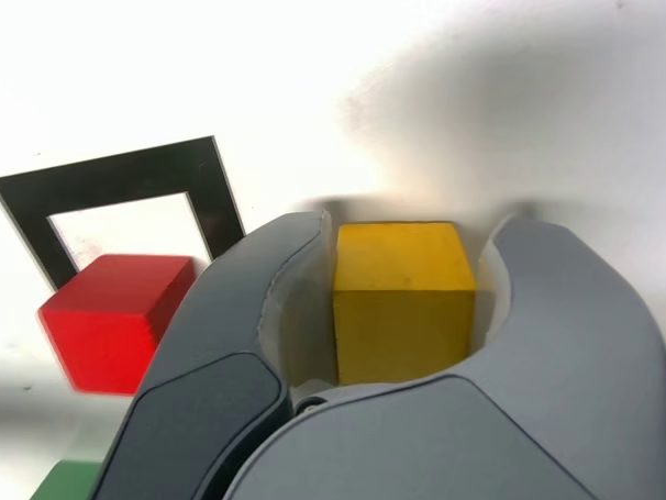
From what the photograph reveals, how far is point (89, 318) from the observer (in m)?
0.142

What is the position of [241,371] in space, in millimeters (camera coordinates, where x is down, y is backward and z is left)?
(21, -73, 16)

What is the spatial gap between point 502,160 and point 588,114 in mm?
28

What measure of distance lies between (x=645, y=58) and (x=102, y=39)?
16.5 cm

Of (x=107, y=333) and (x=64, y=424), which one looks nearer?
(x=107, y=333)

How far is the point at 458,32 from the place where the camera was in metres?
0.126

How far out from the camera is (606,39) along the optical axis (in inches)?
4.85

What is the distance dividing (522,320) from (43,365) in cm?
23.6

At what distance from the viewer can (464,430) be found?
0.183 ft

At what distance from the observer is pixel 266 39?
13.2 centimetres

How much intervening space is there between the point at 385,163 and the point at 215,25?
6.9 cm

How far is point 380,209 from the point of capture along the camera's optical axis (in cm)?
15.5

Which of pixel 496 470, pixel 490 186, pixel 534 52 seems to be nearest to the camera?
pixel 496 470

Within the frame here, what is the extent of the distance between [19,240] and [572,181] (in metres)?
0.217

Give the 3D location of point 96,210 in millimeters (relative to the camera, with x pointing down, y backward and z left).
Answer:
(-16, -168, 94)

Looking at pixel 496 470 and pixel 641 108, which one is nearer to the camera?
pixel 496 470

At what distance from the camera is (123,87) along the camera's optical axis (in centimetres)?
14.4

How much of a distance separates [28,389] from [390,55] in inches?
9.74

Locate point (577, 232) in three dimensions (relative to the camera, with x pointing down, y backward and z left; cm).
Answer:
(-0.6, -15.2, -8.6)

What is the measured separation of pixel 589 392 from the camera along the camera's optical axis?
0.195 ft

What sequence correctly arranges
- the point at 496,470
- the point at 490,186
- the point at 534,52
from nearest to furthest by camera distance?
the point at 496,470
the point at 534,52
the point at 490,186

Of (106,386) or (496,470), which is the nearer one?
(496,470)

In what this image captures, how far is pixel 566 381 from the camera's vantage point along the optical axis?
6.1 cm
